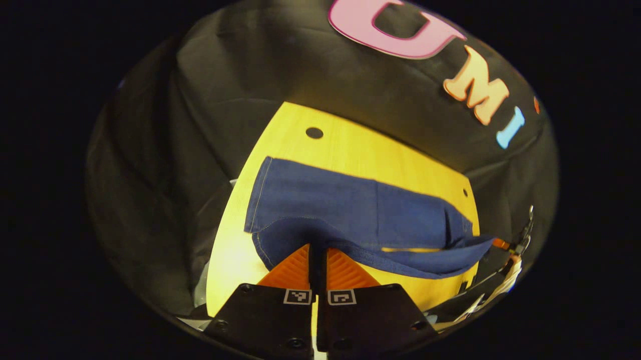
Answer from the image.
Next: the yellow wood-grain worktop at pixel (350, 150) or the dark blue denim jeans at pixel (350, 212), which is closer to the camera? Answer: the dark blue denim jeans
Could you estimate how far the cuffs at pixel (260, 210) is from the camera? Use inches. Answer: 11.9 in
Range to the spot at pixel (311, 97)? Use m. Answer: 0.443 m
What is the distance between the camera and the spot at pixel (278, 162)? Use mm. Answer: 364 mm
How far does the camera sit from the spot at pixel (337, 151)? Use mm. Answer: 450 mm
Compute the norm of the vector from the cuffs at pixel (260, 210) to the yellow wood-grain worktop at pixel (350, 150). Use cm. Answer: 32.1 cm
